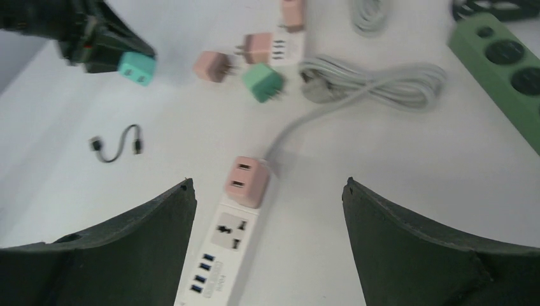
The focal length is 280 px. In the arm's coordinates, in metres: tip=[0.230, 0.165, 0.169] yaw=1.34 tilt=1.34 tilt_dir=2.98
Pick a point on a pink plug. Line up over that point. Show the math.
Pink plug: at (248, 176)
Where the gripper would land: (309, 233)
Error right in the picture: about -0.046 m
Error up in the picture: about 0.042 m
Picture right, in the arm's axes = (cos(yaw), sin(yaw)) = (cos(1.34), sin(1.34)) = (0.229, 0.973)
Picture up, in the arm's axes = (-sin(yaw), cos(yaw)) = (-0.973, 0.229)
Move = error right * picture right + error up * picture up = -0.046 * (0.229, 0.973) + 0.042 * (-0.973, 0.229) = (-0.051, -0.035) m
Goal = tip + move = (0.230, 0.165) + (-0.051, -0.035) = (0.179, 0.130) m
Length of the move = sqrt((-0.051)^2 + (-0.035)^2) = 0.062 m
Already lined up (within 0.02 m)? 0.062 >= 0.02, so no
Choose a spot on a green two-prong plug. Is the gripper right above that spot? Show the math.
Green two-prong plug: at (263, 80)
Where the gripper would land: (309, 233)
Error right in the picture: about -0.049 m
Error up in the picture: about 0.200 m
Picture right, in the arm's axes = (cos(yaw), sin(yaw)) = (cos(1.34), sin(1.34)) = (0.229, 0.973)
Picture up, in the arm's axes = (-sin(yaw), cos(yaw)) = (-0.973, 0.229)
Move = error right * picture right + error up * picture up = -0.049 * (0.229, 0.973) + 0.200 * (-0.973, 0.229) = (-0.206, -0.002) m
Goal = tip + move = (0.230, 0.165) + (-0.206, -0.002) = (0.024, 0.163) m
Length of the move = sqrt((-0.206)^2 + (-0.002)^2) = 0.206 m
Lined up (within 0.02 m)? 0.206 >= 0.02, so no
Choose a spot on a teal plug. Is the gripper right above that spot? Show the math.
Teal plug: at (137, 65)
Where the gripper would land: (309, 233)
Error right in the picture: about -0.208 m
Error up in the picture: about 0.214 m
Picture right, in the arm's axes = (cos(yaw), sin(yaw)) = (cos(1.34), sin(1.34)) = (0.229, 0.973)
Picture up, in the arm's axes = (-sin(yaw), cos(yaw)) = (-0.973, 0.229)
Move = error right * picture right + error up * picture up = -0.208 * (0.229, 0.973) + 0.214 * (-0.973, 0.229) = (-0.256, -0.153) m
Goal = tip + move = (0.230, 0.165) + (-0.256, -0.153) = (-0.026, 0.012) m
Length of the move = sqrt((-0.256)^2 + (-0.153)^2) = 0.298 m
Lined up (within 0.02 m)? 0.298 >= 0.02, so no
